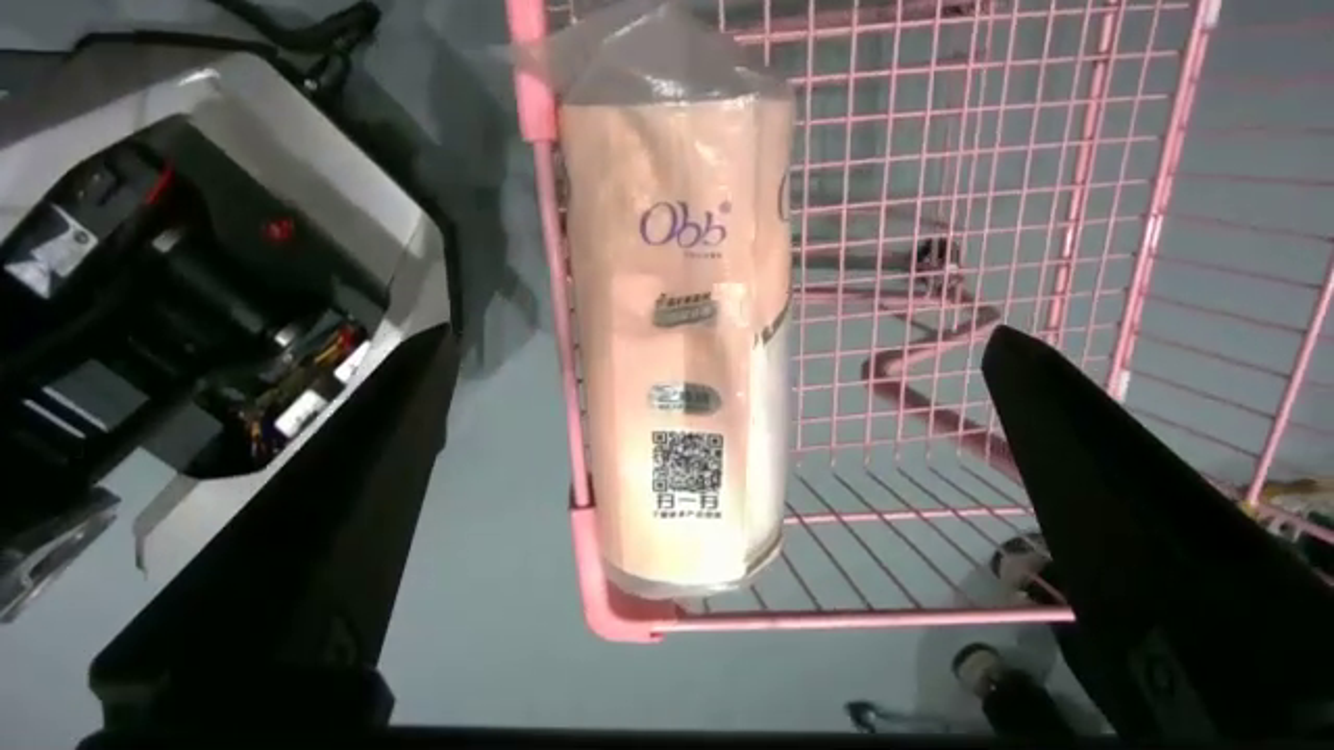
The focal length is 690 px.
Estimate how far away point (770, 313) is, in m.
0.236
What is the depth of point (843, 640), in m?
1.311
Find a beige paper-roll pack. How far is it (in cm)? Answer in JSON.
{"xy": [674, 165], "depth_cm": 21.1}
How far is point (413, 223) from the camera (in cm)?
69.3
